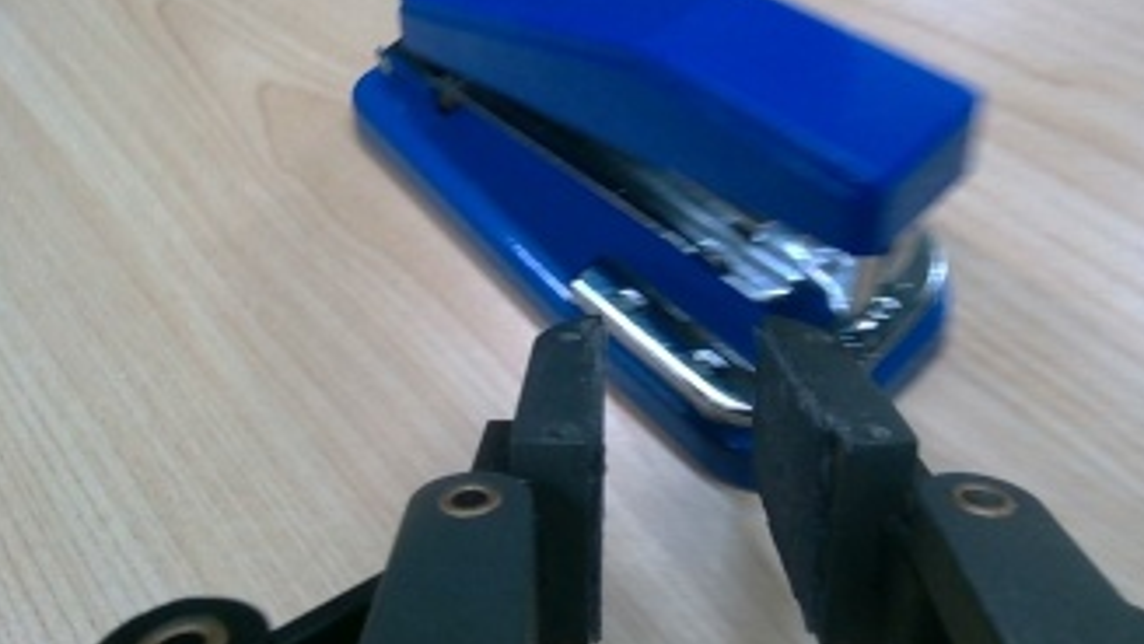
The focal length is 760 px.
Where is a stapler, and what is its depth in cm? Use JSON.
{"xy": [687, 155], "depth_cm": 9.2}
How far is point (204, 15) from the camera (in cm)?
21.3
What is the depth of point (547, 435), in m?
0.073
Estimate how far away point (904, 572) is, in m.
0.072
